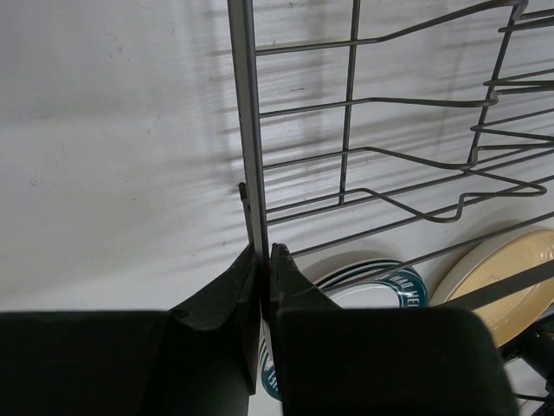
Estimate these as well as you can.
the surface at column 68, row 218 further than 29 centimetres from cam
No
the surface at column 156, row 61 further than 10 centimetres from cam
Yes
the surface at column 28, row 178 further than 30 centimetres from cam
No
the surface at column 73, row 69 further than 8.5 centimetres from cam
Yes
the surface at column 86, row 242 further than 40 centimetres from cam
No
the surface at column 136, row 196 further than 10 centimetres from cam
Yes
